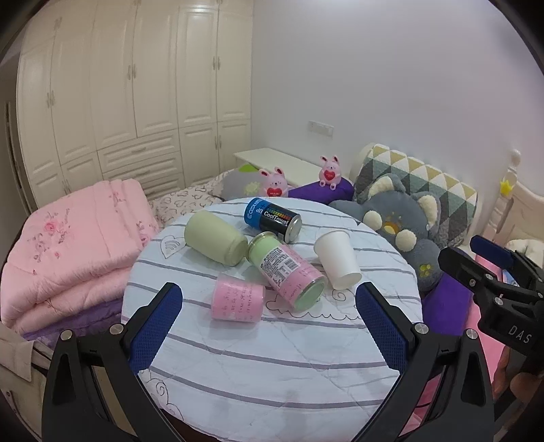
Tell me if the round striped table at column 272, row 367 is farther away than the blue-black CoolTowel can at column 272, row 217.
=> nope
Does the grey plush at column 404, row 221 fall at a range of less than 500 mm from the camera?
=> nope
how far away is the pink-and-green jar at column 285, row 270 from the grey plush at column 404, row 221
(Unit: mm) Roughly is fine. Leave out the unit.
=> 703
In three-dimensional space, how far apart are the white paper cup at column 336, row 258 and the blue-black CoolTowel can at column 272, row 217, in mm? Roughly is fine. Leave out the unit.
=> 150
Less than 660 mm between the lens and the pale green bottle at column 214, row 241?
=> yep
Range to the pink-and-green jar at column 285, row 270, in mm? Roughly is fine. Leave out the unit.
=> 287
So is the small pink cup at column 237, row 302 further from the camera than 100 mm, would you say?
=> yep
